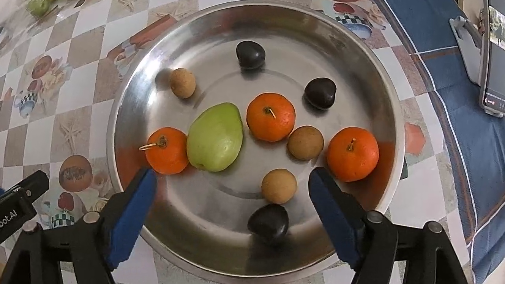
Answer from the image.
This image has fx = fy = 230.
If I'm facing the camera, should I look to my right or left of the dark fruit at (319, 91) to find the green pear?

right

Viewing this photo the right way up, on which side of the green pear does the small brown fruit at (306, 142) appear: right or left?

right

